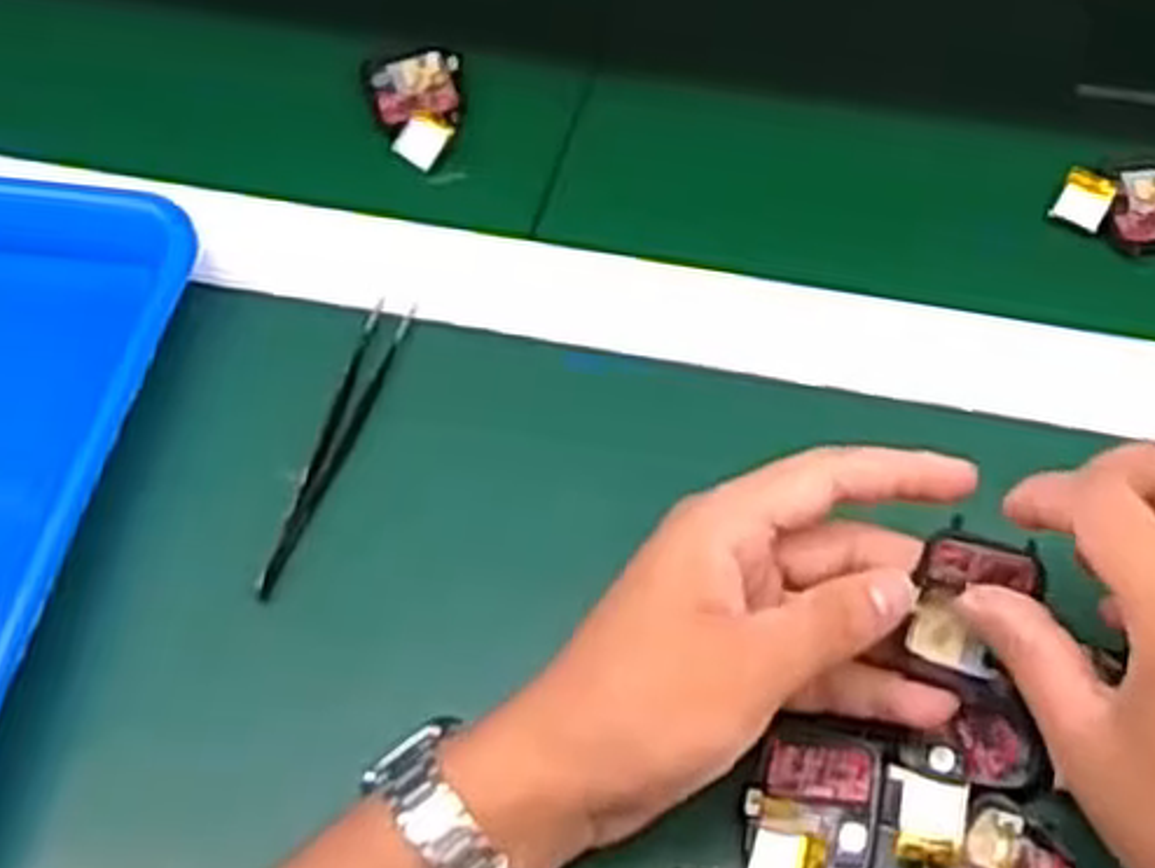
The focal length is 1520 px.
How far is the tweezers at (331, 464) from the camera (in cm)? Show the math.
Edge pixels: (395, 313), (258, 599)
Real span across the view ≈ 11.1 cm
Span in the image = sqrt((395 - 258)^2 + (599 - 313)^2) = 317 px
Depth = focal length * real span / span in the image = 1520 * 11.1 / 317 = 53.2 cm
